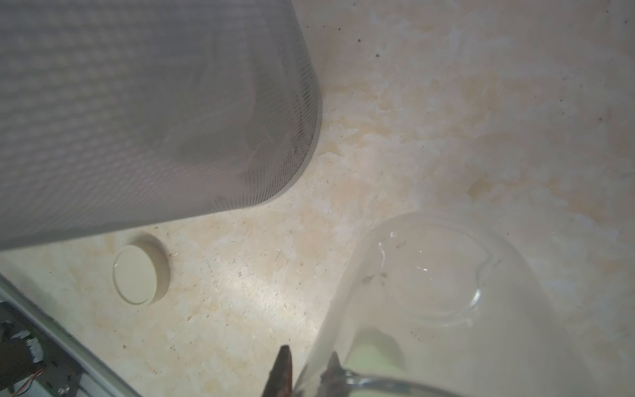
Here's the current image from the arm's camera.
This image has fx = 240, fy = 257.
Quick one: depth of the surface at (525,90)? A rough figure will do.

21 centimetres.

How far apart are the surface at (241,248) and the surface at (318,256) in real space, point to point? A rough figure will do.

9 centimetres.

How far away does the surface at (224,306) sit from the point where this was shot? A rough figure will do.

29 centimetres.

the depth at the surface at (208,327)? A rough figure will do.

29 centimetres.

how far away is the surface at (162,253) from the camera in this shot
A rough figure will do.

31 centimetres.

The surface at (539,326): more than 9 centimetres from the lens or not? Write 1 for yes and 0 for no.

1

